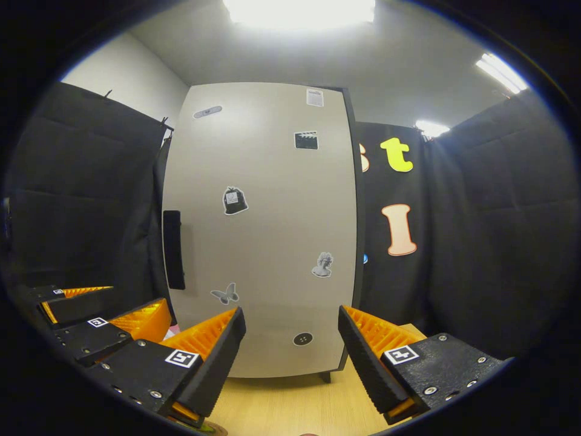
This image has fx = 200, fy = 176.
how about the point at (374,169), is it farther than 200cm from the camera
no
How far back from the lens is the point at (379,179)?
102.9cm
How much distance lies between the point at (439,277) and the point at (377,292), point to point?
37.1cm
Quick sanity check: the point at (417,138) more than 200cm out from the camera?
no
Depth to the point at (425,160), please.
104.5cm
From this vantage point, how far off is the point at (439,277)?
76.2cm
need distance the point at (425,160) to the point at (410,222)
56.3cm
What's the distance to the point at (377,292) from the camera position?
82.8cm
